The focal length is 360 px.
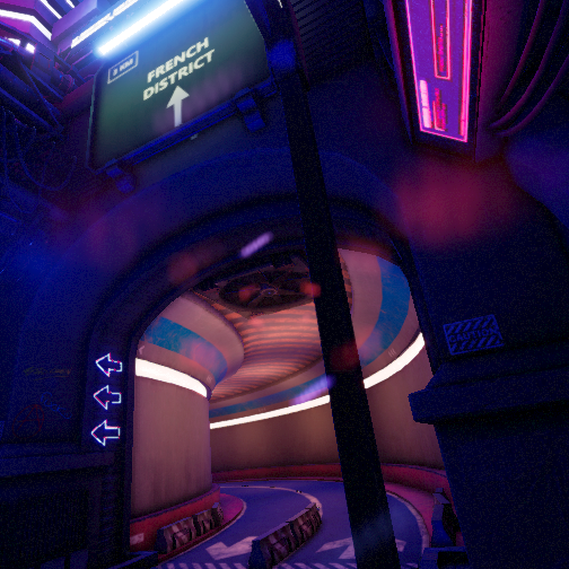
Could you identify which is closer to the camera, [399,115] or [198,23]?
[399,115]

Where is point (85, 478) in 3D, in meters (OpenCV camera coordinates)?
(-7.28, 7.10, 12.63)

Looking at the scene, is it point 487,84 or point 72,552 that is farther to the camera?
point 72,552

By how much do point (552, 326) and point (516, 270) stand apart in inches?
46.4

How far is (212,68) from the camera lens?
11.9 m

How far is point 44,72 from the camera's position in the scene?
53.3 feet

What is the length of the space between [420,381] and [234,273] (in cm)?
1318

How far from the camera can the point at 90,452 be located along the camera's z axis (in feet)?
43.1

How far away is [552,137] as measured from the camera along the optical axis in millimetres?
6488

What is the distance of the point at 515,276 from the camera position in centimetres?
681

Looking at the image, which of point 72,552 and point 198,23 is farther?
point 198,23

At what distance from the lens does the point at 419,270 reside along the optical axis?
7.58 metres

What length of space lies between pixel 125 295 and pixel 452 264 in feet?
41.8

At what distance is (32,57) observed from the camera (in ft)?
53.1

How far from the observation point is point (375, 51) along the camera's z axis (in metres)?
9.56

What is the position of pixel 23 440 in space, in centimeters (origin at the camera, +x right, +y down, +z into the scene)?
(-870, 523, 1158)

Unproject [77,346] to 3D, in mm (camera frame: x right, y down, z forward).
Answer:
(-8455, 2555, 14484)

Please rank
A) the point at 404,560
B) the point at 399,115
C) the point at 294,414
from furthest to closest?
the point at 294,414 > the point at 404,560 > the point at 399,115

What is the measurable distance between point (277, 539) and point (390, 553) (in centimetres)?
1279

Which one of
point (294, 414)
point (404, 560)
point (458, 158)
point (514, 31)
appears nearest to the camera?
point (514, 31)

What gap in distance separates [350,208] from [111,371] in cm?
1218

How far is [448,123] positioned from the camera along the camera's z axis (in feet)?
24.1

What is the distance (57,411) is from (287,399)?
118 feet
